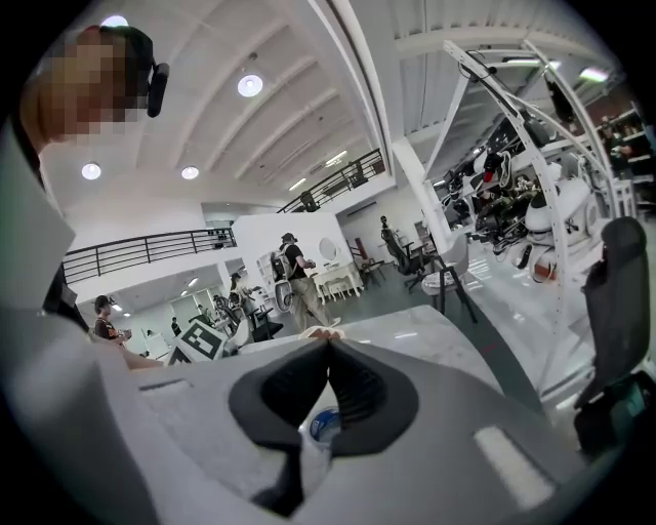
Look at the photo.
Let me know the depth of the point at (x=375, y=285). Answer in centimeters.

367.1 centimeters

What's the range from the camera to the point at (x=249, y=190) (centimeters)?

679.8 centimeters

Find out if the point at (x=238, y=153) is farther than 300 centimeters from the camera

yes

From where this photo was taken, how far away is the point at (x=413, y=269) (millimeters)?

2326 millimeters

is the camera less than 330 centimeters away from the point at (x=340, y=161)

no

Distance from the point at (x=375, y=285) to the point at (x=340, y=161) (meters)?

6.939 meters

